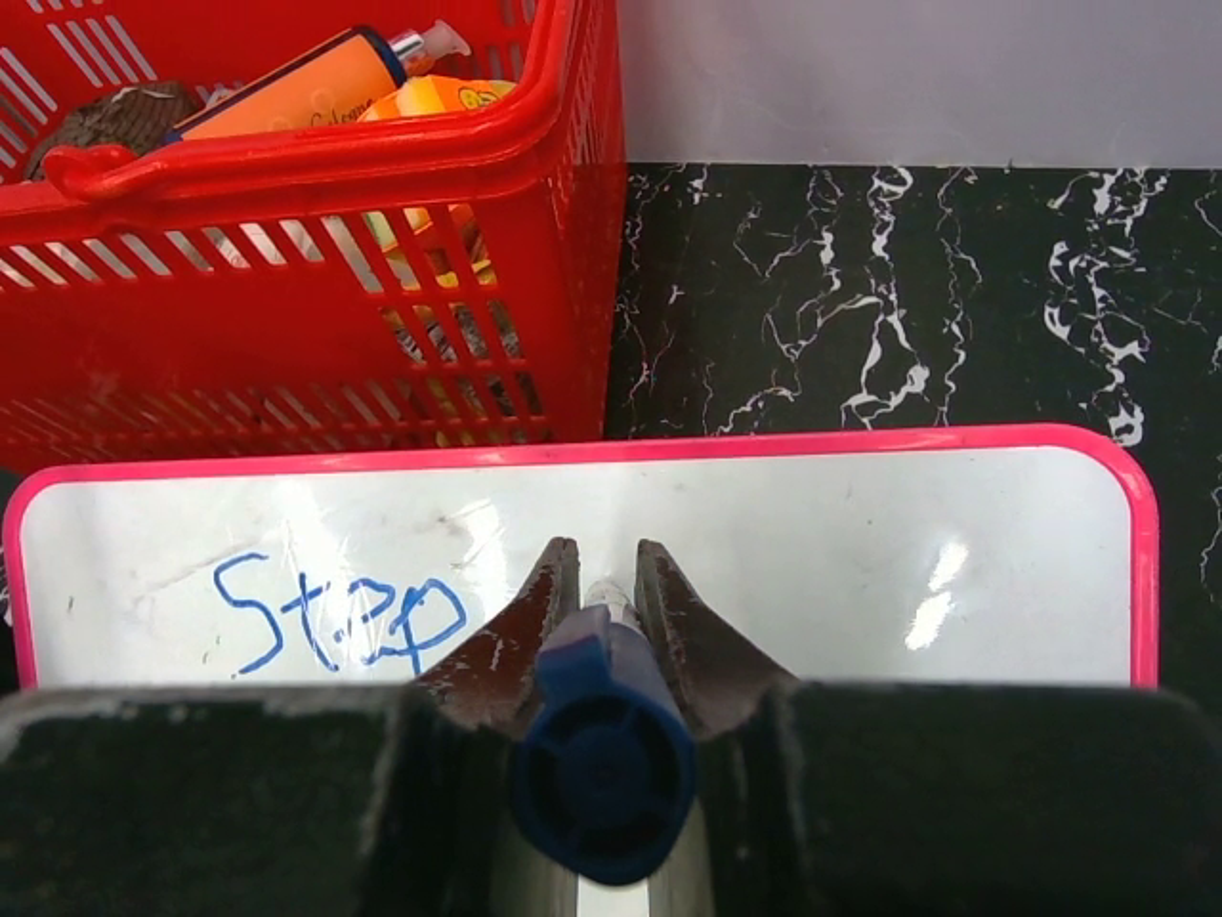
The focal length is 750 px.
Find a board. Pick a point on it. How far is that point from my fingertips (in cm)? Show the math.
Where the fingertips would meet: pixel (609, 564), depth ≈ 14.9 cm
Board: pixel (862, 556), depth ≈ 19.8 cm
Ahead = object depth − fingertip depth = 19.8 − 14.9 = 4.9 cm
Right of the fingertips ≈ 6.6 cm
Down from the fingertips ≈ 0.5 cm
Total distance = √(ahead² + right² + down²) = √(4.9² + 6.6² + 0.5²) = 8.2 cm
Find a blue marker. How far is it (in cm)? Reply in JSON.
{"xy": [602, 755], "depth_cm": 7.0}
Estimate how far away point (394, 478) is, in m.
0.22
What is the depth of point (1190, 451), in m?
0.37
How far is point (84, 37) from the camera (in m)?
0.50
